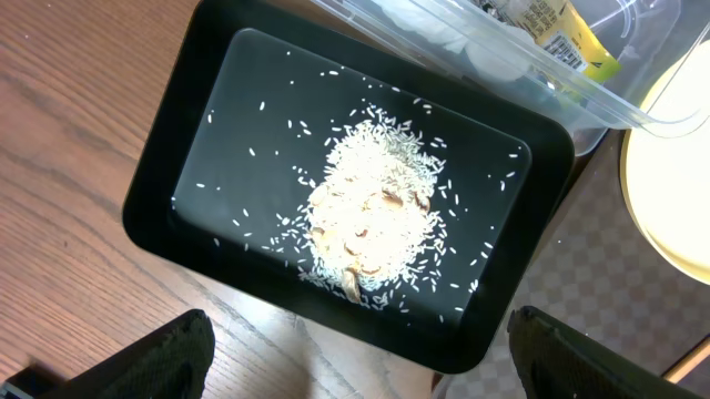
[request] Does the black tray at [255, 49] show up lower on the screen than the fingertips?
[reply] no
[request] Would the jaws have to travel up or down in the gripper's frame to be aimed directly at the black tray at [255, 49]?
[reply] up
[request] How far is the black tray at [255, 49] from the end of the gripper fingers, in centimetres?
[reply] 24.6 centimetres
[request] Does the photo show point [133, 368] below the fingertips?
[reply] yes
